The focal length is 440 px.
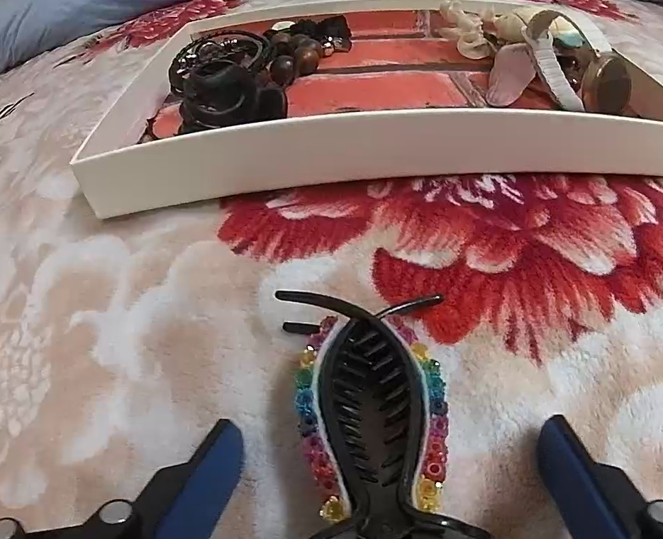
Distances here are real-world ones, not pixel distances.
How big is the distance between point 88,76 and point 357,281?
44.3 centimetres

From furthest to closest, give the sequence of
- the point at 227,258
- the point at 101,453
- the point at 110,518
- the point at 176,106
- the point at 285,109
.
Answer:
the point at 176,106, the point at 285,109, the point at 227,258, the point at 101,453, the point at 110,518

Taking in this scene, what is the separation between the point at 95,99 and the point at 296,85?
0.638 ft

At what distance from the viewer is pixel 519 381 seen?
0.119 metres

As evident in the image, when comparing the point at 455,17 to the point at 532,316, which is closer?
the point at 532,316

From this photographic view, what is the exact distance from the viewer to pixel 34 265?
18.3cm

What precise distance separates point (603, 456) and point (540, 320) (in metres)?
0.050

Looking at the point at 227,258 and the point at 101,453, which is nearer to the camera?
the point at 101,453

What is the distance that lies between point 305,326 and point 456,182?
3.88 inches

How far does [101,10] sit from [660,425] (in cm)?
90.6

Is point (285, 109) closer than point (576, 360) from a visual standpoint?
No

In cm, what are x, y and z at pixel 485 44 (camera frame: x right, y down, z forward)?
(10.4, -16.5, 27.2)

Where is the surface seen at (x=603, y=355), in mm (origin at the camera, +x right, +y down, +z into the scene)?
(88, 27, 120)

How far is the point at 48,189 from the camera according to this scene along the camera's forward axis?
0.228 metres

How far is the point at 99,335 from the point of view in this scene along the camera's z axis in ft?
0.493

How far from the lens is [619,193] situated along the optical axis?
181 millimetres

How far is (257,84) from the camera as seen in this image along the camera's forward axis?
7.74 inches

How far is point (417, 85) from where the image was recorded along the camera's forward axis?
258mm

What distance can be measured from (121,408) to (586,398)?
0.485 ft

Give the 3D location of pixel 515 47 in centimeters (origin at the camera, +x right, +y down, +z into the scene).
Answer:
(11.6, -15.1, 24.6)

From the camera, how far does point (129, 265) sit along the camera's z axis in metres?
0.174

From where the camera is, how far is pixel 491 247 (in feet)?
0.519

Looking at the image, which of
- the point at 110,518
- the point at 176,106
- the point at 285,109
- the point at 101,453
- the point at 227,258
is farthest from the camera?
the point at 176,106
